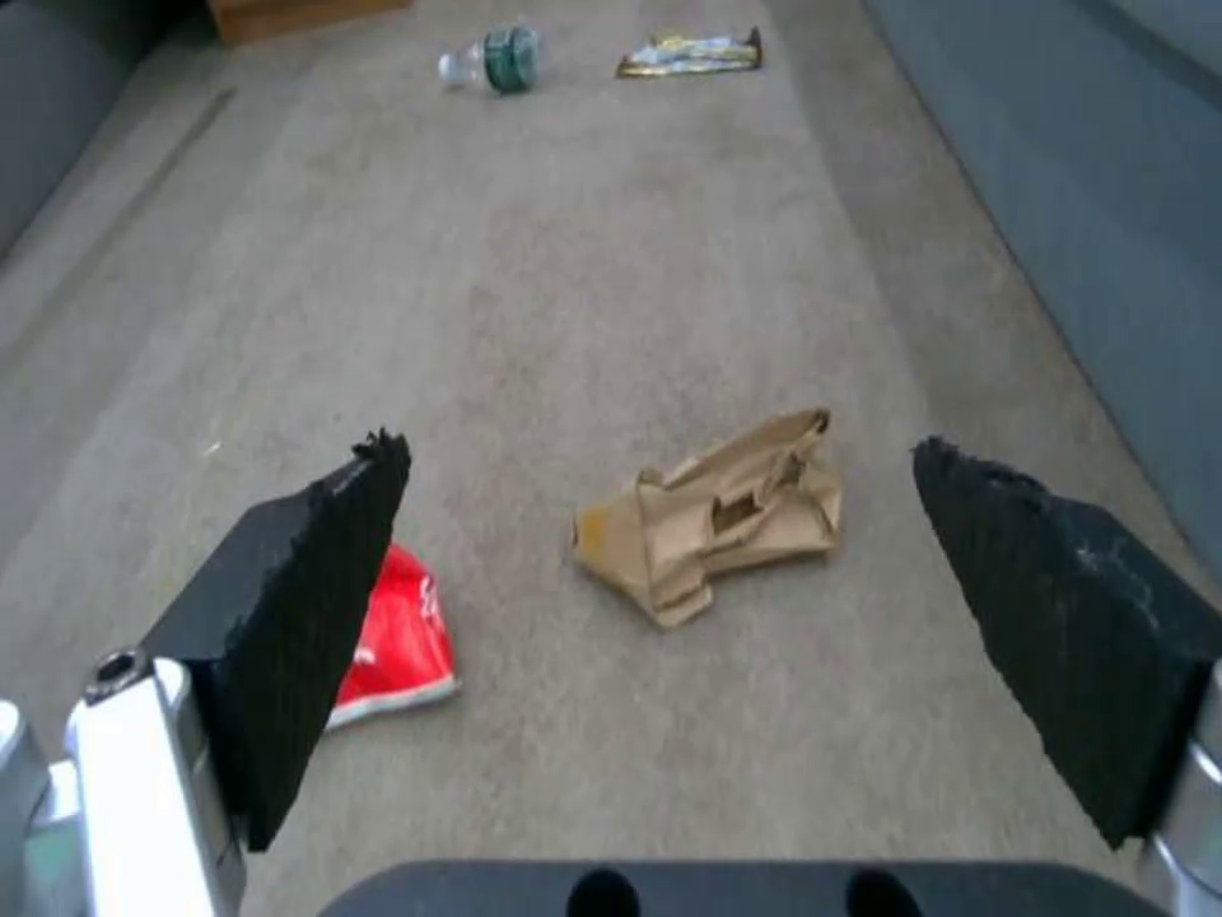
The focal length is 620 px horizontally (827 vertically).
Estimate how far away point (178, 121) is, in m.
1.072
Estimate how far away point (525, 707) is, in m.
0.382
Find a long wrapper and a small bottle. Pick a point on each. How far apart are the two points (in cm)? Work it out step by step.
Long wrapper: at (690, 51), depth: about 87.3 cm
Small bottle: at (491, 61), depth: about 87.9 cm
Gap in the image plane: about 28.2 cm
Depth gap = 87.9 - 87.3 = 0.6 cm
Total distance = sqrt(gap in the image plane^2 + depth gap^2) = sqrt(28.2^2 + 0.6^2) = 28.2 cm
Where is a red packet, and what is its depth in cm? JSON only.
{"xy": [397, 637], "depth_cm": 38.4}
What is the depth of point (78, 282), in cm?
79.1
